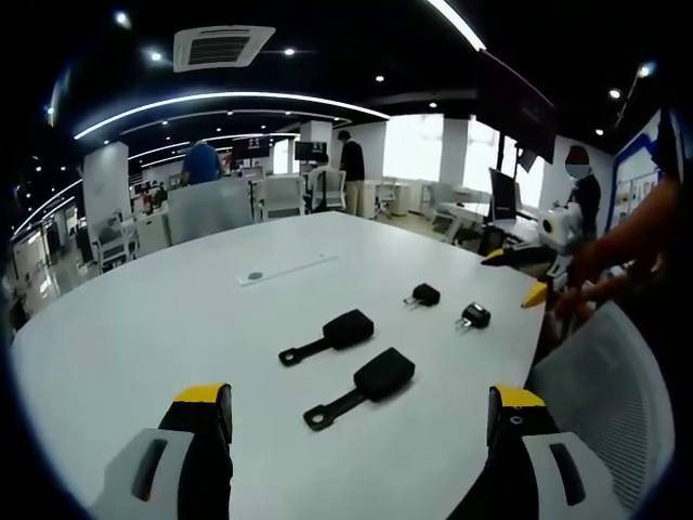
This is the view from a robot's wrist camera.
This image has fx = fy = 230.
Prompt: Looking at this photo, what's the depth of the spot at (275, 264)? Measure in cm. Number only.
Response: 61.5

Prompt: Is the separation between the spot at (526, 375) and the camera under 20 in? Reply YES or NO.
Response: YES

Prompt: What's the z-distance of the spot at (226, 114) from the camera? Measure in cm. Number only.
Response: 359.1

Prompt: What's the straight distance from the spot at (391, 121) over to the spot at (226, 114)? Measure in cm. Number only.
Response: 394.5

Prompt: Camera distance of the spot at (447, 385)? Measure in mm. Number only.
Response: 278

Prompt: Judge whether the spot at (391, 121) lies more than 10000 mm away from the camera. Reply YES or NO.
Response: NO

